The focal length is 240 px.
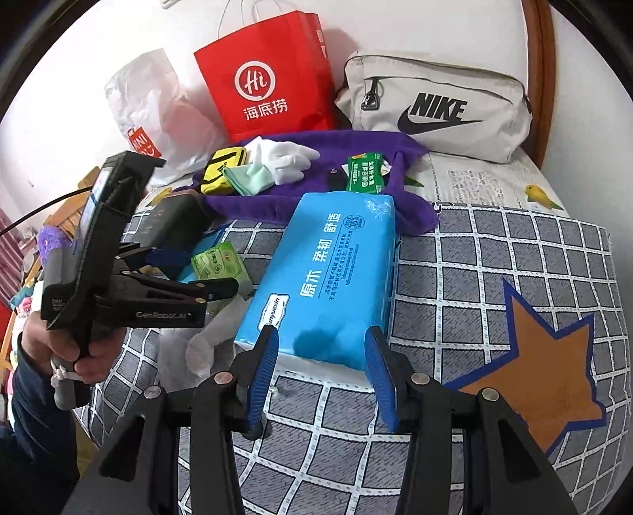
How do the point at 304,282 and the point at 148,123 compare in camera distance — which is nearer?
the point at 304,282

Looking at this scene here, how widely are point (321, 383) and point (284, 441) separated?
5.5 cm

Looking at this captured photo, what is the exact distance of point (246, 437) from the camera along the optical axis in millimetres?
149

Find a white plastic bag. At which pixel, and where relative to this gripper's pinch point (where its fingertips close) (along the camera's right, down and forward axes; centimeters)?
(158, 115), offset (-32.5, -34.3, 20.2)

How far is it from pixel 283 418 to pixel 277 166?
0.293 metres

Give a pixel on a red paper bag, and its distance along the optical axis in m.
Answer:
[269,75], 0.327 m

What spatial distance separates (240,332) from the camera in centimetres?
15.2

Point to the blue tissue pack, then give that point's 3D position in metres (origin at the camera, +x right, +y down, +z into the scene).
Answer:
(332, 269), at (0.008, 0.000, 0.162)

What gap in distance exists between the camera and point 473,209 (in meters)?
0.232

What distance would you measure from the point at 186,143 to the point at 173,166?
0.063 metres

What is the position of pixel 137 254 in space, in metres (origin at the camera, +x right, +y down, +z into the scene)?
(-0.173, -0.015, 0.180)

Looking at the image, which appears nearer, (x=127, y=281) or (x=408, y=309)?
(x=127, y=281)

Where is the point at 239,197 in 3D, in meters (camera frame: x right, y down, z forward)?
(-0.104, -0.092, 0.289)

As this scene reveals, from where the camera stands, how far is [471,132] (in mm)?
289

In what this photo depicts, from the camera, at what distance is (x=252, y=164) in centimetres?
35.2

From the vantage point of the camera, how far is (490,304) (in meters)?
0.178

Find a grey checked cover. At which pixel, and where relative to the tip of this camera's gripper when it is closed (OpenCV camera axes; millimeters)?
[495, 246], offset (178, -61, 76)

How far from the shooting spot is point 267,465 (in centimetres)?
13.6

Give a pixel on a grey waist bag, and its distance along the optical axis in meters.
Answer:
(435, 107), 0.288 meters

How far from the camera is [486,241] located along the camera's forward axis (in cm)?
21.0

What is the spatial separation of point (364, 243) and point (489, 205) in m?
0.212

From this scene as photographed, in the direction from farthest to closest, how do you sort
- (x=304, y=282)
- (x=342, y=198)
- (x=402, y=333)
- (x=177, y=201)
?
(x=177, y=201)
(x=342, y=198)
(x=402, y=333)
(x=304, y=282)
